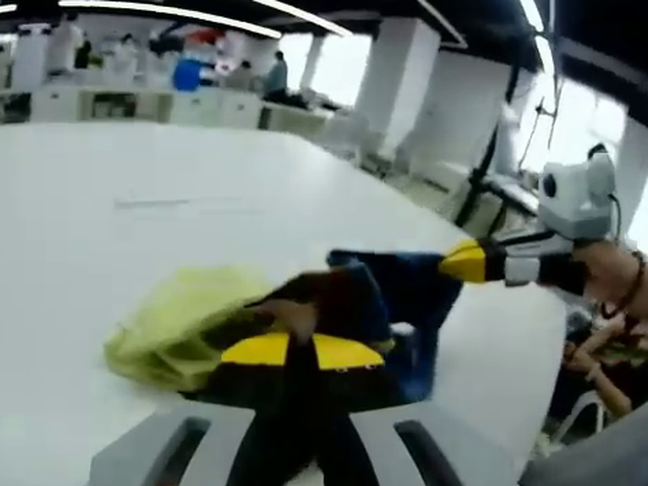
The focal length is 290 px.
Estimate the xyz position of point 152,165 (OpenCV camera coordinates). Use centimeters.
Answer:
(-35.2, -15.3, 50.8)

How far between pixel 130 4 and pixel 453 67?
6338mm

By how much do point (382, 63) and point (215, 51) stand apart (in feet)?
11.412

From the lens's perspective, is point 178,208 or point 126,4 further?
point 126,4

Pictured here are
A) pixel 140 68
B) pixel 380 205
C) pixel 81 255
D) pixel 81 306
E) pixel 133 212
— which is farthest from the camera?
pixel 140 68

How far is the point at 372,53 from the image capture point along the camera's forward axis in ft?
13.117

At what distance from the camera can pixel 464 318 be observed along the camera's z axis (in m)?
0.373

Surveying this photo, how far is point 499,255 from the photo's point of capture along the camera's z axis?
8.72 inches

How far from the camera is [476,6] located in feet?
7.602

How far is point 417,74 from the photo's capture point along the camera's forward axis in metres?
3.798

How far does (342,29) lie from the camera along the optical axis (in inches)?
178.18

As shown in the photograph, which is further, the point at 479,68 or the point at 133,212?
the point at 479,68

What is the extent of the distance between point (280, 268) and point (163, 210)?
0.202 m

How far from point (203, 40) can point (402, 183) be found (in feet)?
16.395

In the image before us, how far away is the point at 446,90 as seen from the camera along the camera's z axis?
410.7 cm

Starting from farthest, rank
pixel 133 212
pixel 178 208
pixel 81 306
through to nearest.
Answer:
pixel 178 208, pixel 133 212, pixel 81 306

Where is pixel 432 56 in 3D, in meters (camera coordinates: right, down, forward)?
(1.849, -2.935, 3.763)

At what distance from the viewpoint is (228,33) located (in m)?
4.807

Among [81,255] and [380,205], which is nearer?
[81,255]

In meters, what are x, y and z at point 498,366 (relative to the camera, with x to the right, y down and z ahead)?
(0.223, 0.162, 0.297)

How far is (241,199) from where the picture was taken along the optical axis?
0.499 metres

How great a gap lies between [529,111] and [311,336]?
4681 mm

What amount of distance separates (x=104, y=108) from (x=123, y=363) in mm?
4748
